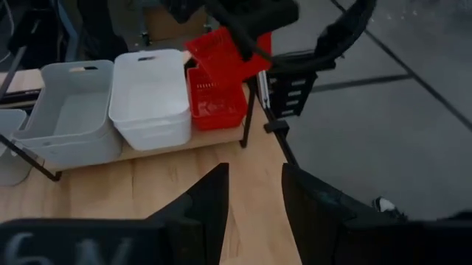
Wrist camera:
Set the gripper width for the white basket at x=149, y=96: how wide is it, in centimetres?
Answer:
about 14.4 centimetres
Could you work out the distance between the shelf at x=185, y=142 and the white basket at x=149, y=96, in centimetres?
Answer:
about 13.8 centimetres
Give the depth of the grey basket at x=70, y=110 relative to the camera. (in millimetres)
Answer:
about 512 millimetres
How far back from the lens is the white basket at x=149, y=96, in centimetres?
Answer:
about 52.6 centimetres
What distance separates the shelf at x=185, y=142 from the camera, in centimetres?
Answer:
about 48.9 centimetres
